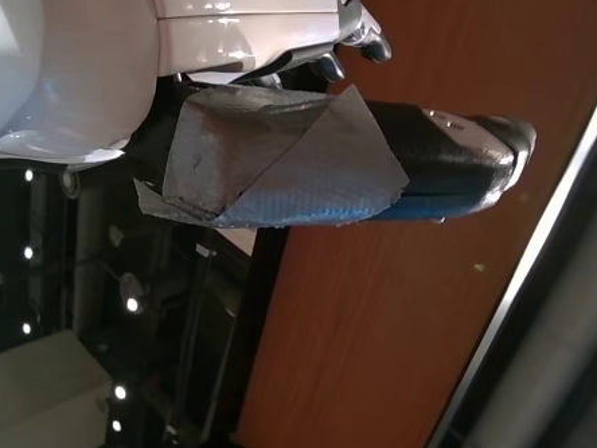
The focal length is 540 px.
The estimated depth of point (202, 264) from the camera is 3.46m.
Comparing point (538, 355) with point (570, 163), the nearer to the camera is point (570, 163).
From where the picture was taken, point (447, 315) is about 0.53m away.
